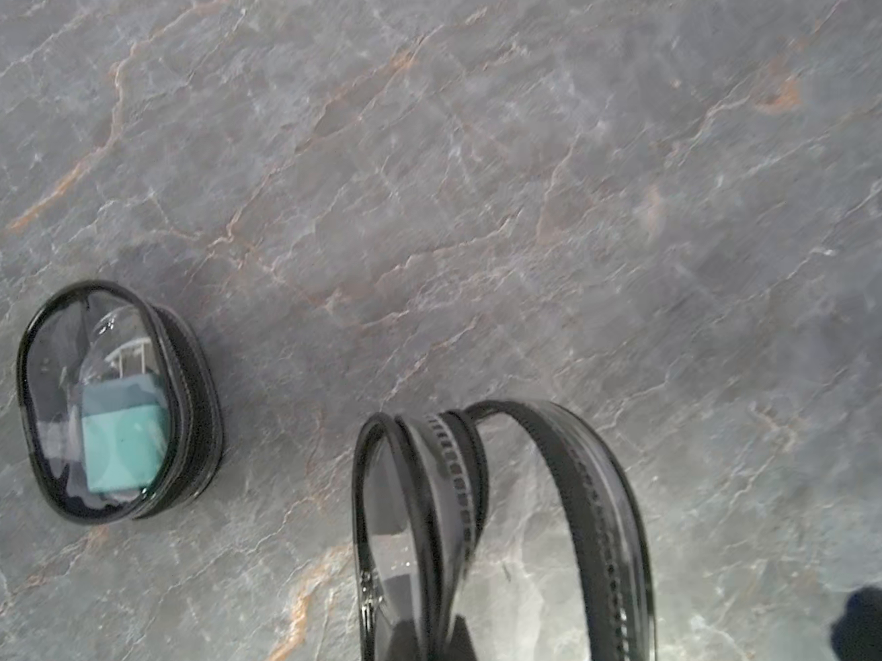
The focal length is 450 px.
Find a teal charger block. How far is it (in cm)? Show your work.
Position in the image: (122, 405)
Opposite edges: (121, 379), (130, 490)
Span in pixels = √((130 − 121)² + (490 − 379)²) = 111 px
Real span ≈ 4.6 cm
Depth = focal length × real span ÷ span in pixels = 450 × 4.6 ÷ 111 = 18.6 cm
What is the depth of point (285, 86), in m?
0.24
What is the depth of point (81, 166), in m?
0.26
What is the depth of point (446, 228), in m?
0.22
